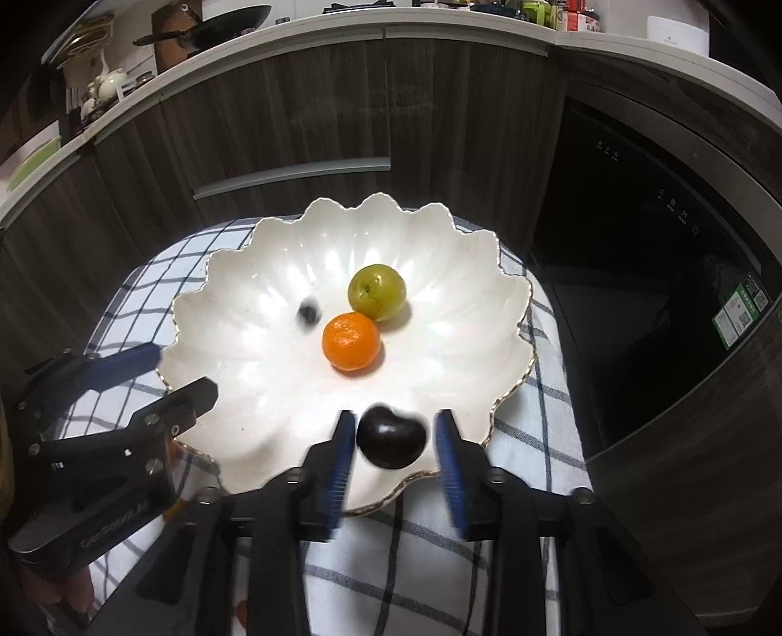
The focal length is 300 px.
Query: With view-space z negative in front of the camera, would the green fruit at (376,290) or the dark cherry at (392,440) have a z of smaller magnitude? Choose the dark cherry at (392,440) or the green fruit at (376,290).
a. the green fruit
b. the dark cherry
Result: b
Query: Cutting a taut straight cable from the camera to each object, which object, the orange at (351,336) or the dark cherry at (392,440), gets the shorter cable?
a. the orange
b. the dark cherry
Result: b
